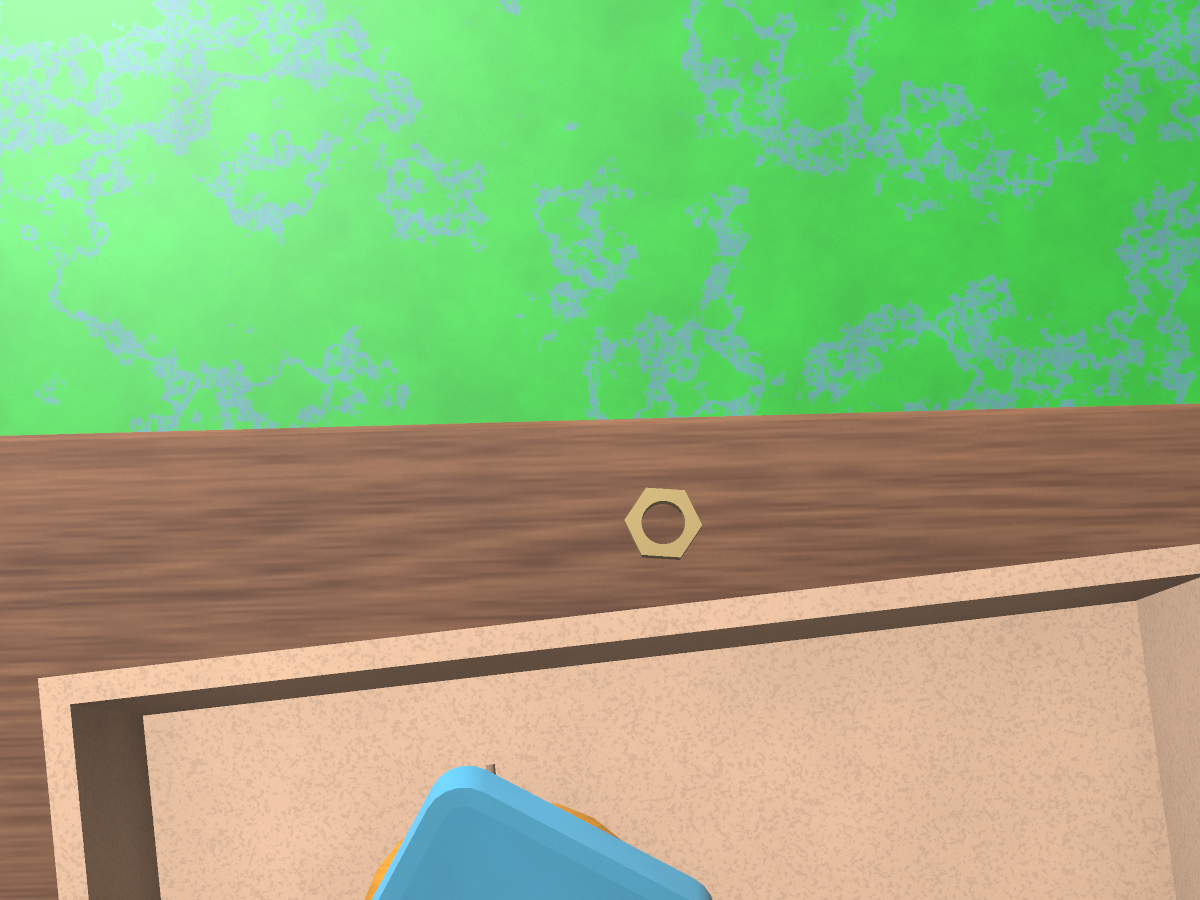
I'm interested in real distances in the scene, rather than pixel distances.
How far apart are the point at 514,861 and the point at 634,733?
10.1cm

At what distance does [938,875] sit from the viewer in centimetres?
86.7

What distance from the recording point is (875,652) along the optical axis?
87.4cm

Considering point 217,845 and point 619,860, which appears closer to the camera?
point 619,860

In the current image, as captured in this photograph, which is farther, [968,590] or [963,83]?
[963,83]

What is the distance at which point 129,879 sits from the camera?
0.817 metres

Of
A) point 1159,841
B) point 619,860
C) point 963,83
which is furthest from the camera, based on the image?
point 963,83

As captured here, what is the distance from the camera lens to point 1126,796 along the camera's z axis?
2.852 ft

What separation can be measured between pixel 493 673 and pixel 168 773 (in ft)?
0.320

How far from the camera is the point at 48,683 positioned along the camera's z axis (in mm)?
758

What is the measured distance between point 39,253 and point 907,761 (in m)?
0.843

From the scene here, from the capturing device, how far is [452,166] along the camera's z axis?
1603 millimetres

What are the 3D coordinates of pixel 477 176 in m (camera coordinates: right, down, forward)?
(-0.064, -0.143, 1.602)

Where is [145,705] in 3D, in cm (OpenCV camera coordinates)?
(-12.0, 6.8, 81.1)

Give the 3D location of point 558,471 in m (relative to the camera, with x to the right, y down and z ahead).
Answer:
(-0.012, 0.006, 0.884)

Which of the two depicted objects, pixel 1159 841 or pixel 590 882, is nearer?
pixel 590 882

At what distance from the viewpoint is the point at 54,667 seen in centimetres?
87.8

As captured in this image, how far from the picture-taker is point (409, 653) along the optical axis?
0.758 meters

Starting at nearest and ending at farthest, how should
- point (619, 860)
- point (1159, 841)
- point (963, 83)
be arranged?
point (619, 860), point (1159, 841), point (963, 83)

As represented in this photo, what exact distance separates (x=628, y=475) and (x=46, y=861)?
199 mm

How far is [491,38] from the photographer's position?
161.0 centimetres

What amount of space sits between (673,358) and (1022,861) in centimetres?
74.6

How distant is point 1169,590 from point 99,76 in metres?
0.920
